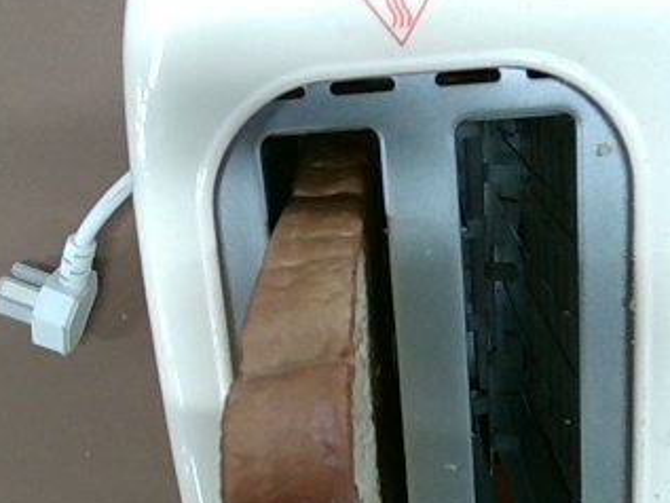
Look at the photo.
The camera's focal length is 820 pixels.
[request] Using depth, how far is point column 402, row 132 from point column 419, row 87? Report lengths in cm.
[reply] About 1.0 centimetres.
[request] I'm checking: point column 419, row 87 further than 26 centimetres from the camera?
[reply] No.
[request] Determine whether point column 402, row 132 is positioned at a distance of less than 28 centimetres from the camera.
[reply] Yes.
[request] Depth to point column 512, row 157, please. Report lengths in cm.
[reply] About 20.6 centimetres.
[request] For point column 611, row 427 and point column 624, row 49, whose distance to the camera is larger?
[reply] Point column 611, row 427.
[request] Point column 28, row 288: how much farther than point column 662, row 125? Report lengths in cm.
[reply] About 16.8 centimetres.
